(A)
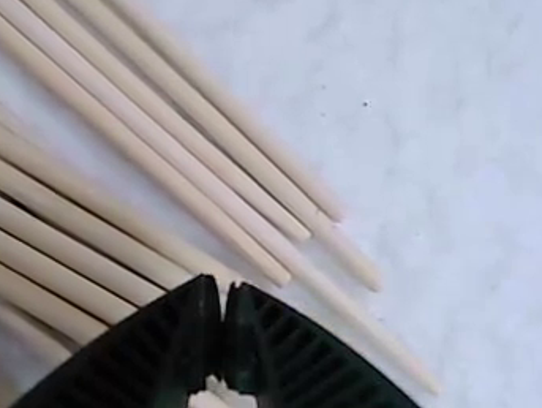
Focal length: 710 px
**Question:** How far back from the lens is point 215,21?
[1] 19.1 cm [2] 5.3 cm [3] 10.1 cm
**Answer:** 1

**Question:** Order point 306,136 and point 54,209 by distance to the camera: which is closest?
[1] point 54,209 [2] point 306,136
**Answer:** 1

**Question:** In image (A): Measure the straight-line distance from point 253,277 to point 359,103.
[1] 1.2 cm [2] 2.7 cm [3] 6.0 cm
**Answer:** 3

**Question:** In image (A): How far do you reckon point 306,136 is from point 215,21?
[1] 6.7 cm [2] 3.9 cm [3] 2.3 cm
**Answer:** 2

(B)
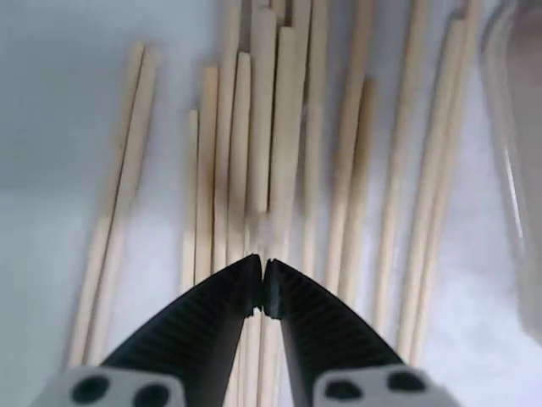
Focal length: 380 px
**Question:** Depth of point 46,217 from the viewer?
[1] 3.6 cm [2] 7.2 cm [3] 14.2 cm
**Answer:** 3

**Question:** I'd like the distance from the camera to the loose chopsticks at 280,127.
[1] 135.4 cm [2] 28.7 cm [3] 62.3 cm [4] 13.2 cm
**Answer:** 4

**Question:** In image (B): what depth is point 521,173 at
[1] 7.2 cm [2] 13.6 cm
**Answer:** 2

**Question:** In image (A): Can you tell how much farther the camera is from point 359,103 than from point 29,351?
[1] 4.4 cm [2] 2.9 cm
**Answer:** 1

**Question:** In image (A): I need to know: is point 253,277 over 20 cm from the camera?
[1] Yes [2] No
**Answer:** 2

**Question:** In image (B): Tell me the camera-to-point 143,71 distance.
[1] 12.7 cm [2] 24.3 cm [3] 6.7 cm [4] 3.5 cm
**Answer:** 1

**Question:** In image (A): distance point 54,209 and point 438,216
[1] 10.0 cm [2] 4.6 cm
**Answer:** 1

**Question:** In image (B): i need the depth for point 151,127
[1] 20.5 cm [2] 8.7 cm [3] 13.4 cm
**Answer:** 3

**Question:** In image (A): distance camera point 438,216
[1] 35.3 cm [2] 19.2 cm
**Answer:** 2

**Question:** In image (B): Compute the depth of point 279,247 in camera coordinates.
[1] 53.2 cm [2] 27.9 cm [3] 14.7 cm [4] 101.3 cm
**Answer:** 3

